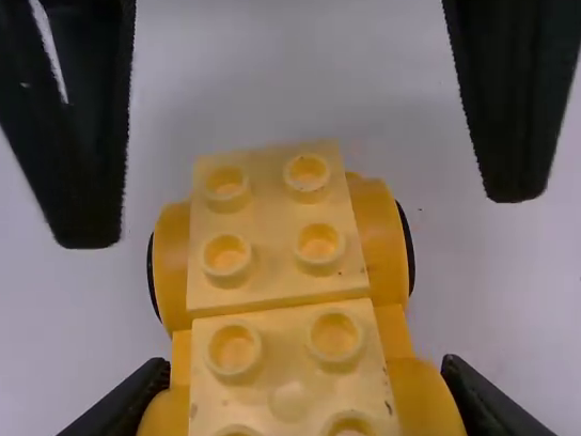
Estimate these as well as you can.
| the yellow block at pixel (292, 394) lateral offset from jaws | Left: 2mm |
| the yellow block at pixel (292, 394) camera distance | 64mm |
